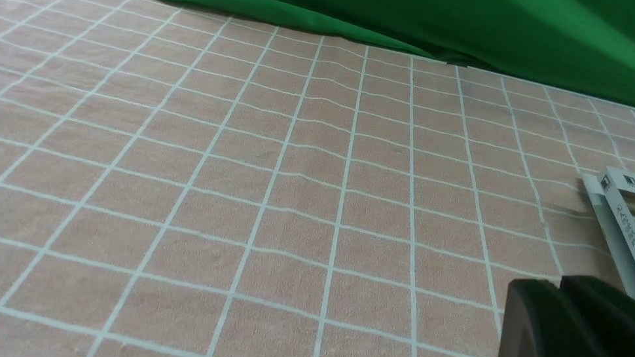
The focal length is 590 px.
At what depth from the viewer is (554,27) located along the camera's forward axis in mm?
593

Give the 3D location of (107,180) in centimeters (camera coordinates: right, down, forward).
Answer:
(-12.7, 0.1, 36.2)

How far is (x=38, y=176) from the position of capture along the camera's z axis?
354 mm

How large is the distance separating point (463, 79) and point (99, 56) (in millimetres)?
344

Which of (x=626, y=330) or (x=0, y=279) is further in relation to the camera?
(x=0, y=279)

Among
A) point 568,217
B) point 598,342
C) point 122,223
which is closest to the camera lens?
point 598,342

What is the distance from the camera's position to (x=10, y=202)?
1.086ft

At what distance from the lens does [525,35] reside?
0.602 metres

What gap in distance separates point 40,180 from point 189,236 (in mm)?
96

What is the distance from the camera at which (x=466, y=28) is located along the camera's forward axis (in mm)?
607

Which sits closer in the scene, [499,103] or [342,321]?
[342,321]

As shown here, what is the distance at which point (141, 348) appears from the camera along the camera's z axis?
0.270 m

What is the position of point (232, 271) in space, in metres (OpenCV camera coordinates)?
(-0.045, 0.050, 0.319)

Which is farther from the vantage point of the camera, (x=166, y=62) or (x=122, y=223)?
(x=166, y=62)

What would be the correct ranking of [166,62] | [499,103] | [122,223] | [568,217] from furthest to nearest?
[499,103]
[166,62]
[568,217]
[122,223]

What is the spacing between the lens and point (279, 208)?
1.214ft

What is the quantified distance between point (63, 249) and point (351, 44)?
1.272ft

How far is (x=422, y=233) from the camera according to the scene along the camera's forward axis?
378 millimetres

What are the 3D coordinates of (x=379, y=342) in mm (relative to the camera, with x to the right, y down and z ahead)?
(31, 83, 298)

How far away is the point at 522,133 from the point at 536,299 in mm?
448

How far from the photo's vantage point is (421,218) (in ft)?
1.284

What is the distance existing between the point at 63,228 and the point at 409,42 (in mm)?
421

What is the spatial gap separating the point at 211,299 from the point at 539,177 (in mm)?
290
